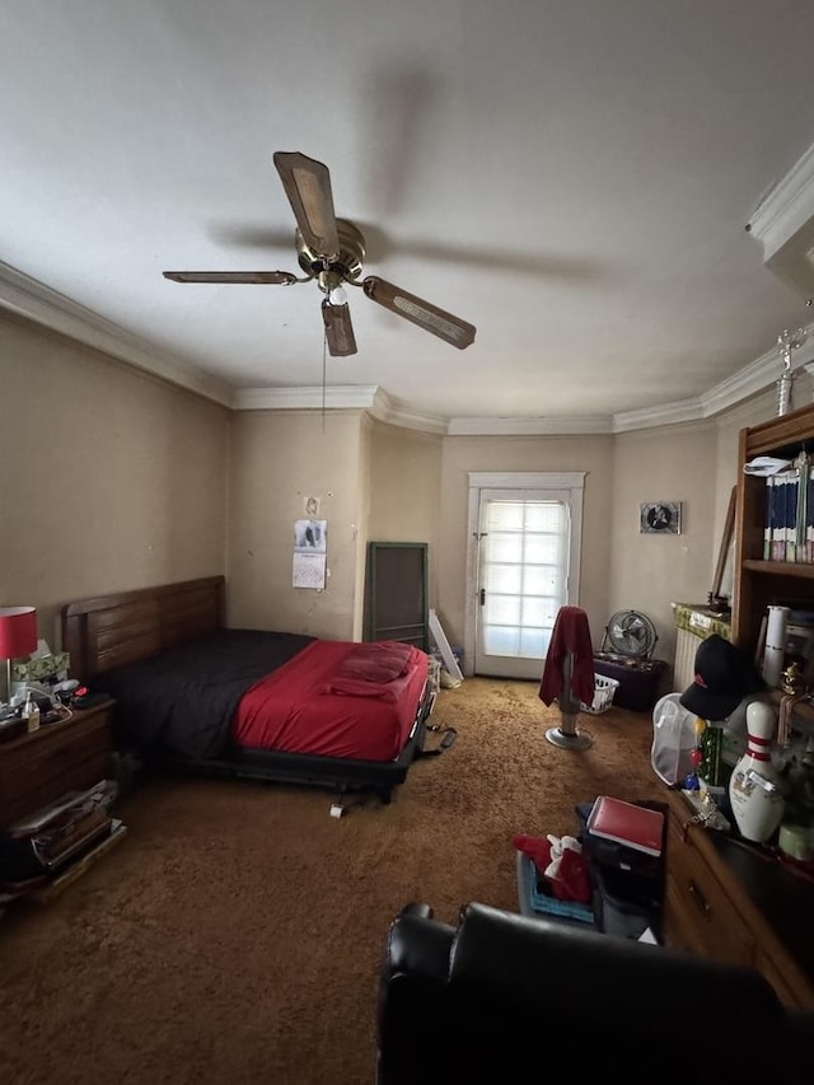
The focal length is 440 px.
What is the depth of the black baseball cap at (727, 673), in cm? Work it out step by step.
Opposite edges: (743, 650), (697, 717)
Actual size ≈ 24.5 cm
Apparent size = √((743 - 697)² + (717 - 650)²) = 81 px
Depth = focal length · actual size / apparent size = 440 · 24.5 / 81 = 133.1 cm
